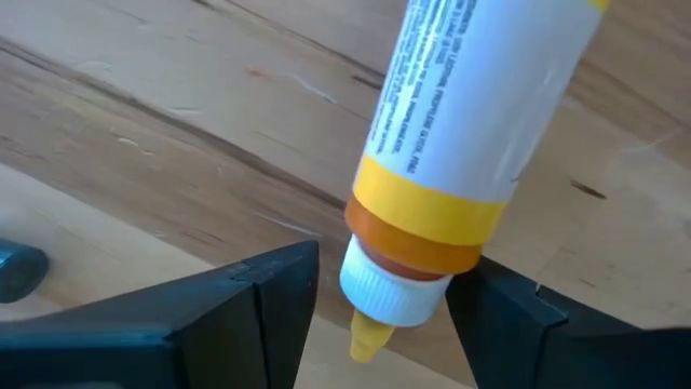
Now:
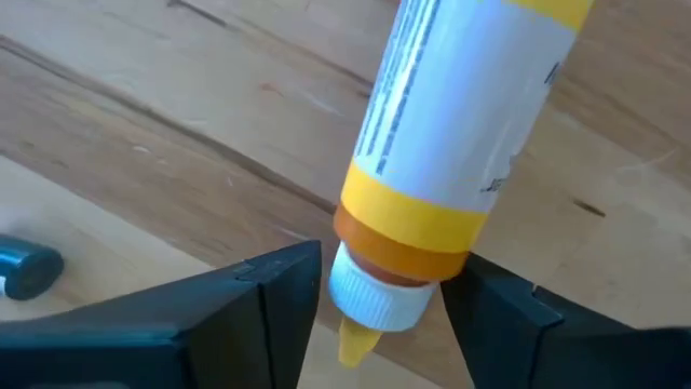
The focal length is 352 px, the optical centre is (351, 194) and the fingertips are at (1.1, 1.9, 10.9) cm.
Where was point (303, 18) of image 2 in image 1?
out of view
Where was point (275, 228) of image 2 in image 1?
[270, 220]
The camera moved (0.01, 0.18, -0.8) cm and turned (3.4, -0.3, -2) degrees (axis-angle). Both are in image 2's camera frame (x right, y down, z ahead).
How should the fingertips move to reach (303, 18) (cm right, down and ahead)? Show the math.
In image 1: out of view, so can't triangulate
Depth ≈ 9.2 cm
Right of the camera = (x - centre x) · depth / focal length = (303 - 351) · 9.2 / 352 = -1.3 cm
Down from the camera = (y - centre y) · depth / focal length = (18 - 194) · 9.2 / 352 = -4.6 cm
Offset = (right, down, depth) - fingertips = (-1.3, -4.6, 9.2) - (1.1, 1.9, 10.9) = (-2.4, -6.5, -1.7) cm
Between the fingers? no
